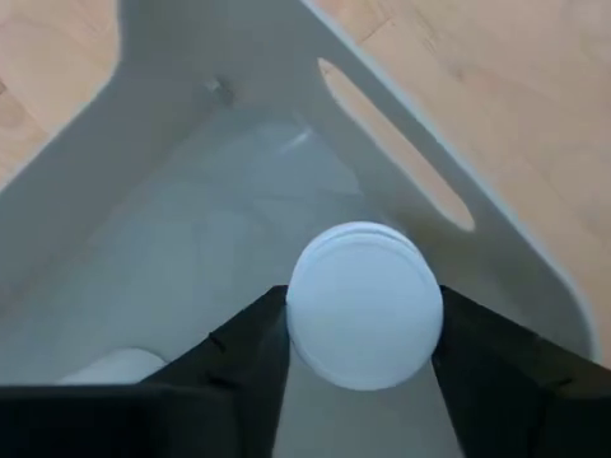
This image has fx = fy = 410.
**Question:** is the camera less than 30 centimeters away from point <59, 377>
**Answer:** yep

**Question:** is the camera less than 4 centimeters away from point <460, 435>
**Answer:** nope

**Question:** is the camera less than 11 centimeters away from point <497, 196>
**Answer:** nope

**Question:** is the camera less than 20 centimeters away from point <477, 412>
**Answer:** yep

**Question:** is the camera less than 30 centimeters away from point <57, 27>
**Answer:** yep

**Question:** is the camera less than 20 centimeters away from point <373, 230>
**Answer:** yep

